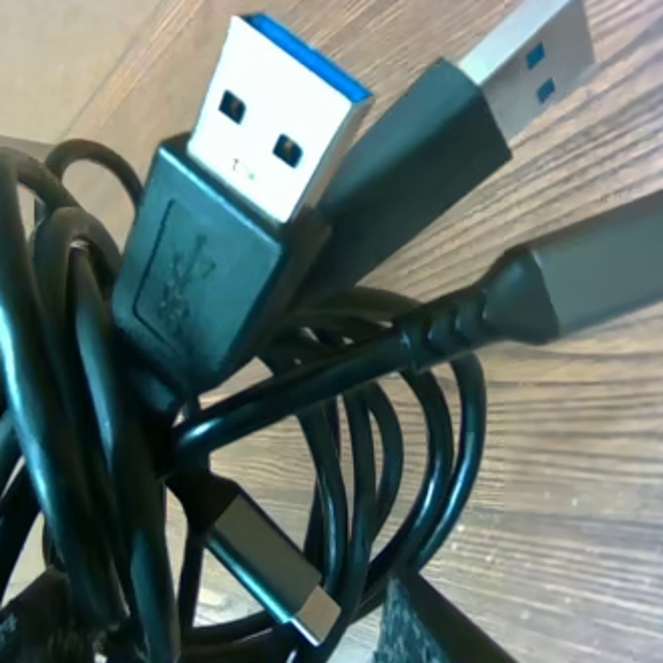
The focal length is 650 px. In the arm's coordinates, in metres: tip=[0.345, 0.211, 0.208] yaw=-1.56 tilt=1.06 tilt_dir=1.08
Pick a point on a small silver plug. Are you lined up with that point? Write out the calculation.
Small silver plug: at (278, 573)
Spot straight below the gripper: (239, 597)
Offset right in the picture ≈ -0.009 m (measured in the arm's xy plane; from this camera angle, the point appears right of the landing spot)
Offset up in the picture ≈ -0.001 m
Picture right, in the arm's axes = (cos(yaw), sin(yaw)) = (cos(-1.56), sin(-1.56)) = (0.011, -1.000)
Picture up, in the arm's axes = (-sin(yaw), cos(yaw)) = (1.000, 0.011)
Move = offset right × picture right + offset up × picture up = -0.009 × (0.011, -1.000) + (-0.001) × (1.000, 0.011) = (-0.001, 0.009) m
Target = tip + move = (0.345, 0.211) + (-0.001, 0.009) = (0.344, 0.220) m
Length of the move = √((-0.001)² + 0.009²) = 0.009 m
Lined up (within 0.02 m)? 0.009 < 0.02, so yes
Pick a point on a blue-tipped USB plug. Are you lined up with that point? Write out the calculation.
Blue-tipped USB plug: at (258, 121)
Spot straight below the gripper: (239, 597)
Offset right in the picture ≈ 0.019 m
Offset up in the picture ≈ 0.062 m
Picture right, in the arm's axes = (cos(yaw), sin(yaw)) = (cos(-1.56), sin(-1.56)) = (0.011, -1.000)
Picture up, in the arm's axes = (-sin(yaw), cos(yaw)) = (1.000, 0.011)
Move = offset right × picture right + offset up × picture up = 0.019 × (0.011, -1.000) + 0.062 × (1.000, 0.011) = (0.062, -0.018) m
Target = tip + move = (0.345, 0.211) + (0.062, -0.018) = (0.407, 0.193) m
Length of the move = √(0.062² + (-0.018)²) = 0.065 m
Lined up (within 0.02 m)? 0.065 ≥ 0.02, so no
